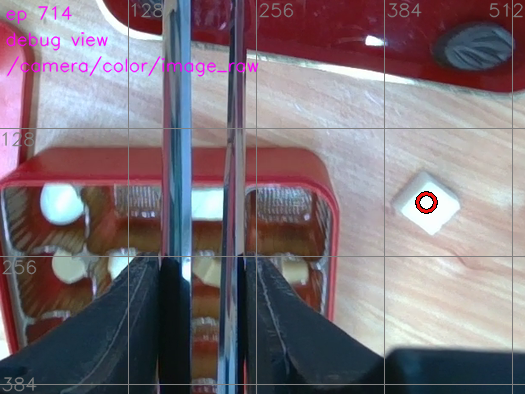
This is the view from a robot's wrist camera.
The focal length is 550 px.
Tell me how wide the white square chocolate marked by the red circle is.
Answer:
3.0cm.
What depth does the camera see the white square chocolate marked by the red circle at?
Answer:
30.4cm.
